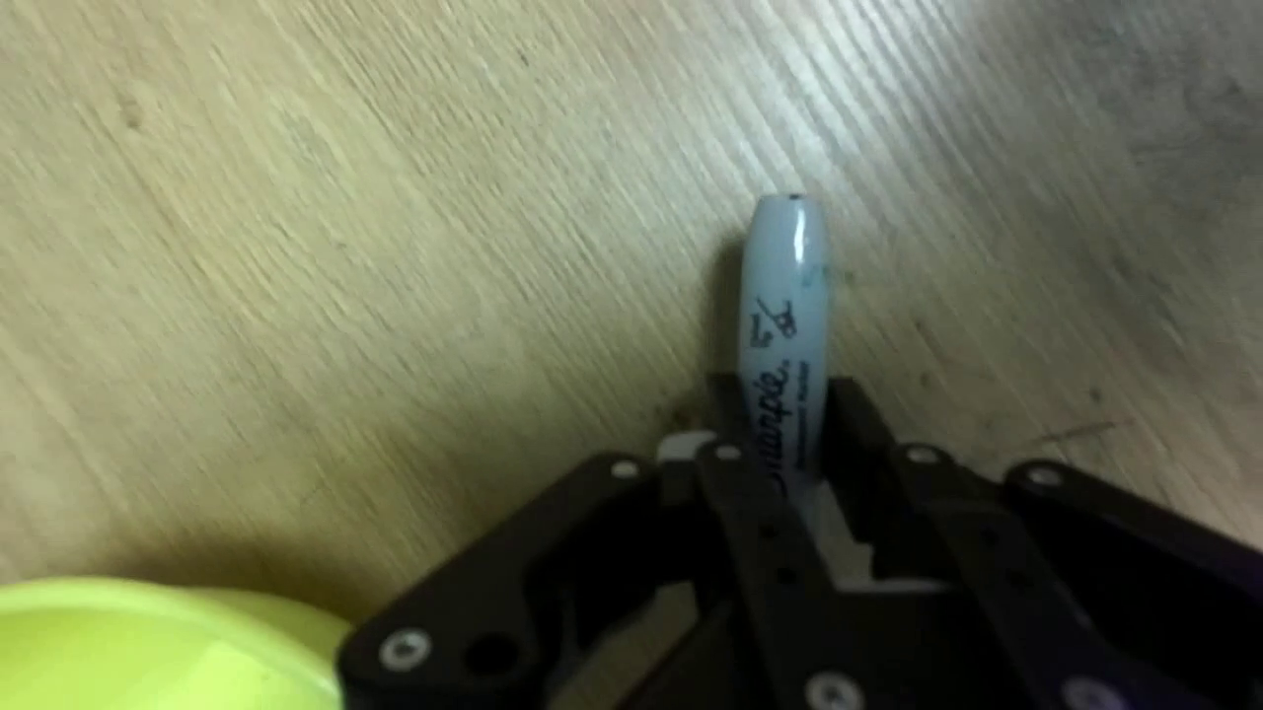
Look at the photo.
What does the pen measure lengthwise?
About 6.1 cm
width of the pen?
About 1.9 cm
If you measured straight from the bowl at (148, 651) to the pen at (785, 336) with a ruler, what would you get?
About 20.6 cm
